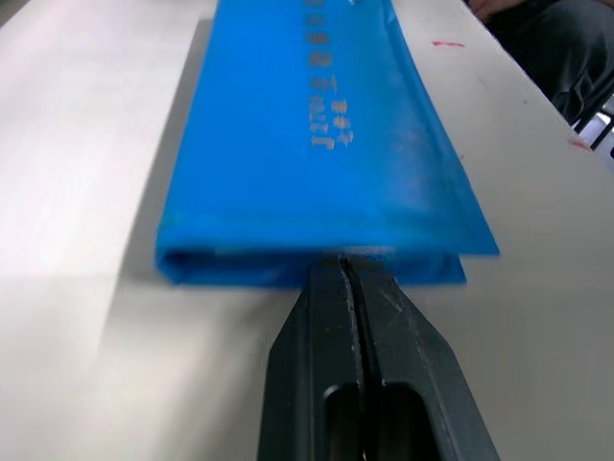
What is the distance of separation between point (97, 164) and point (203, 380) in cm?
8.7

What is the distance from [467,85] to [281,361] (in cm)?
17.8

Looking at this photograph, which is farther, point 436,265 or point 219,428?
point 436,265

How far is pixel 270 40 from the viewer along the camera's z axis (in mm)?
154

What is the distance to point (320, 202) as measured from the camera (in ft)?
0.32

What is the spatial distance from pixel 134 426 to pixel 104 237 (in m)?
0.05

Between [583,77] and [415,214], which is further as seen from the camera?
[583,77]

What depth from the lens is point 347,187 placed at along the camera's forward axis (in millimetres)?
103

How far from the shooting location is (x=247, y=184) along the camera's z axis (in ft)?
0.33

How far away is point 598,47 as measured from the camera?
68.5 cm

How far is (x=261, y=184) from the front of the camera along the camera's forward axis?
0.10 metres

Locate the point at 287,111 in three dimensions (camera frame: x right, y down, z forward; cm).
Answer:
(-0.7, -3.9, 12.3)

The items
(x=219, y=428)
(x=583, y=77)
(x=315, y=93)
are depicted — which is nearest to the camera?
(x=219, y=428)

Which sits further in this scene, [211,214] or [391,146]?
[391,146]

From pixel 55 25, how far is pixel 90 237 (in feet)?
0.50

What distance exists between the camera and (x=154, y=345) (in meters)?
0.09

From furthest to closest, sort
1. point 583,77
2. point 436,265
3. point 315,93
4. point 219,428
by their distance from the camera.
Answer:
point 583,77 > point 315,93 > point 436,265 > point 219,428

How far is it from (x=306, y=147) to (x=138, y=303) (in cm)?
6.3

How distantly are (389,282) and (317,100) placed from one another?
78 mm

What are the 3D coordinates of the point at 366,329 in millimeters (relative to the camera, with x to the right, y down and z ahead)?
(10, 17, 64)

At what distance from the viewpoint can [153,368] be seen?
8.6 centimetres

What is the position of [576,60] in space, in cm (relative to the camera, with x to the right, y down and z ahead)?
(50.3, -32.2, 69.9)

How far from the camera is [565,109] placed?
767mm
